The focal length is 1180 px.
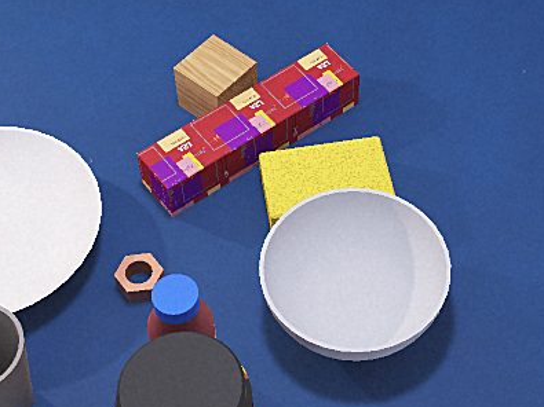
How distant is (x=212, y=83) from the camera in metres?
0.971

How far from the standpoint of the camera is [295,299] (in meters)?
0.897

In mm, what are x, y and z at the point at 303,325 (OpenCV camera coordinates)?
(24, 91, 884)

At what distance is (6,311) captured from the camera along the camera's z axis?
0.810 m

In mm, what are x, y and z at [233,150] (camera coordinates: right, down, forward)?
(-31, -42, 943)

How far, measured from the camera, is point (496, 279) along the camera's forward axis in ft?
2.996

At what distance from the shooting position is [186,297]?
0.767 m

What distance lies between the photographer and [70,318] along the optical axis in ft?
2.976

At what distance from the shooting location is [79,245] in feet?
3.020

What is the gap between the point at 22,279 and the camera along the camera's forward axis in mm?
923

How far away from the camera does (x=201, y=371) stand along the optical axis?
2.382 feet
